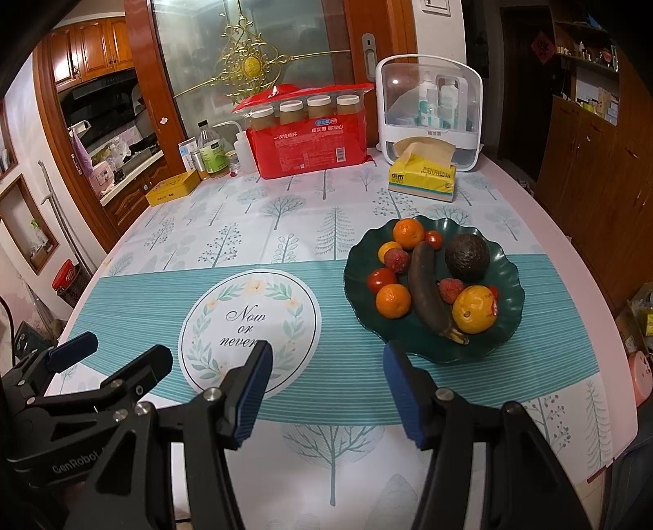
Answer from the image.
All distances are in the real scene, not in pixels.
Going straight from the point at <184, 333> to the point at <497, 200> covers 64 cm.
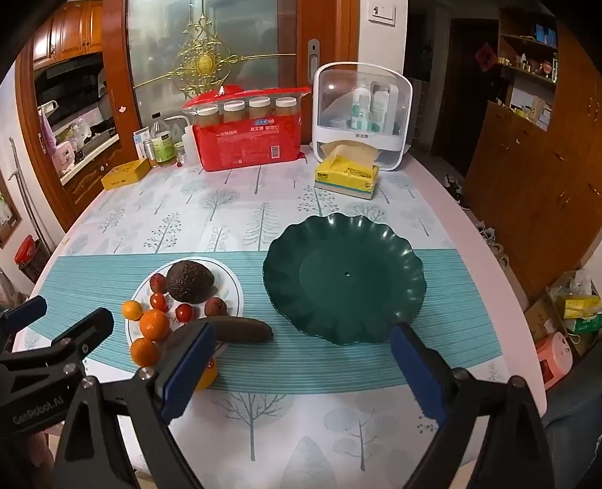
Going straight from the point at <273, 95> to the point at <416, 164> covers 49 cm.
